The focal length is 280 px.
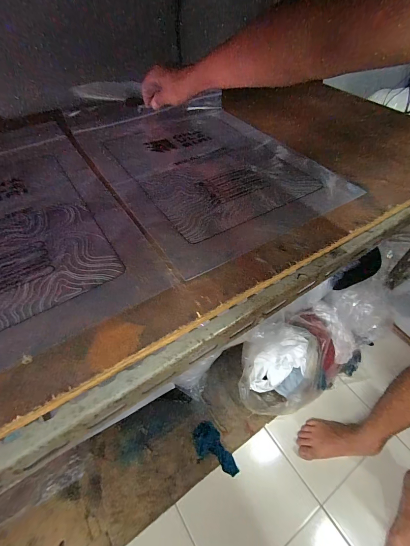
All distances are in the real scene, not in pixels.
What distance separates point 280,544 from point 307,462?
7.52 inches

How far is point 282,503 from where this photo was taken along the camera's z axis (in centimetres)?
75.1

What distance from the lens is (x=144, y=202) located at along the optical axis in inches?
14.84

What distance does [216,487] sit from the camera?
762 millimetres

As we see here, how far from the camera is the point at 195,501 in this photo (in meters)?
0.74

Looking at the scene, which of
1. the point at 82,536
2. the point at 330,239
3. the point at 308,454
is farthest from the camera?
the point at 308,454

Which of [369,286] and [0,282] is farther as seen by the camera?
[369,286]

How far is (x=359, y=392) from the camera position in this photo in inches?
36.10

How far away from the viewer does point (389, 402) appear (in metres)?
0.67

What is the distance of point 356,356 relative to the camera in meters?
0.96

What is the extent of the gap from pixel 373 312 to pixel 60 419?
0.91 m

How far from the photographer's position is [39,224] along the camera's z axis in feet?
1.13

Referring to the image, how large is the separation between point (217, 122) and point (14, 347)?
505 mm

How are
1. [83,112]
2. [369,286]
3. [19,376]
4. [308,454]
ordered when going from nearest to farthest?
[19,376] → [83,112] → [308,454] → [369,286]

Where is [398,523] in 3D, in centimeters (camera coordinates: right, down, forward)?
(45.7, 58.8, 69.0)

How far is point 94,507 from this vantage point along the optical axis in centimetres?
72.0

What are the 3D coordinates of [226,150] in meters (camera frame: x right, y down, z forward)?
(0.036, -0.208, 0.468)

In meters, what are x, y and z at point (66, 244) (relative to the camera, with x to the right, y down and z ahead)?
(-0.161, -0.034, 0.326)

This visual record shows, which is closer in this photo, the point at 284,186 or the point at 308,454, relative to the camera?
the point at 284,186

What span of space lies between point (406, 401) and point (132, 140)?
795mm

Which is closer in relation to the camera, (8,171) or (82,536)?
(8,171)

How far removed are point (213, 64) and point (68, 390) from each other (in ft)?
1.49

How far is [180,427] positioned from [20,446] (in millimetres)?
691
